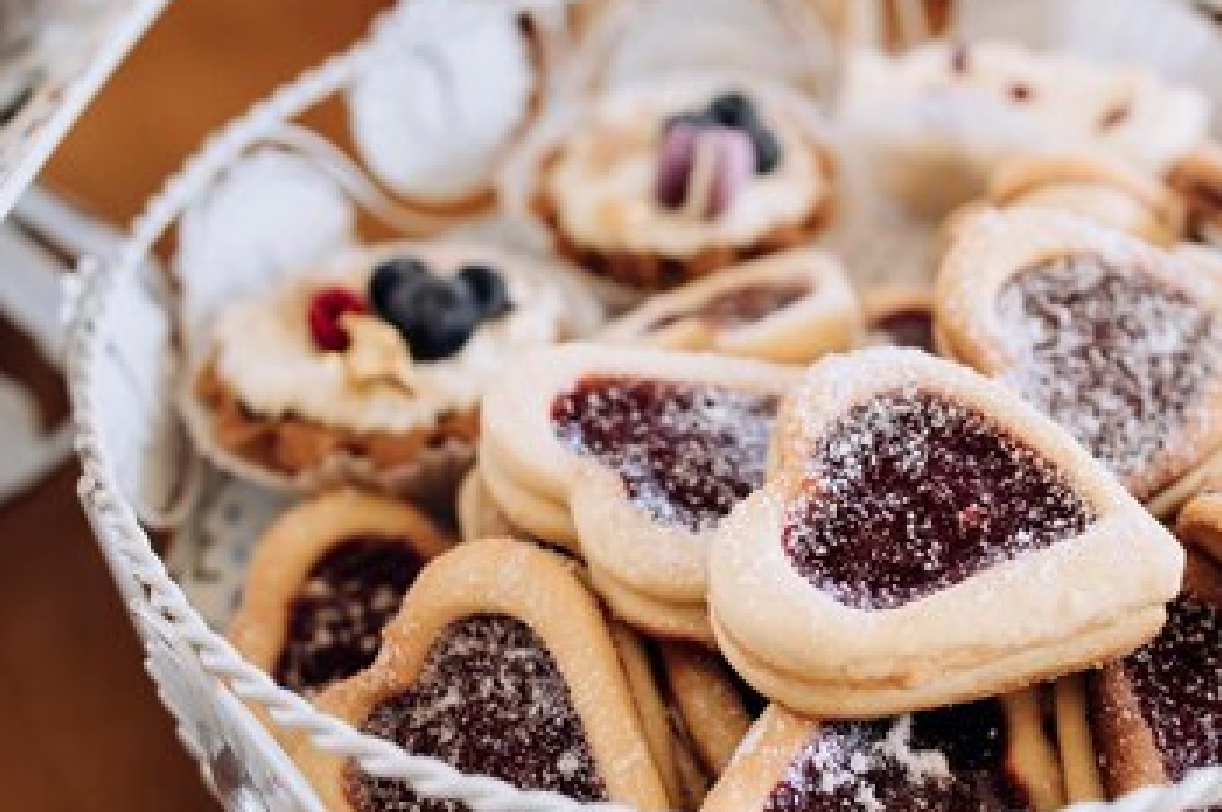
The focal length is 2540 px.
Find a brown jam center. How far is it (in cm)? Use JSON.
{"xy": [922, 502], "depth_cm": 37.0}
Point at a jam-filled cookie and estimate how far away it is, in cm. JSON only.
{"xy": [929, 547], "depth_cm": 36.5}
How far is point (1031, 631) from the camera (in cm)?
35.4
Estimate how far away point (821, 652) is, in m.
0.348
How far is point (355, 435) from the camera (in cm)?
45.2
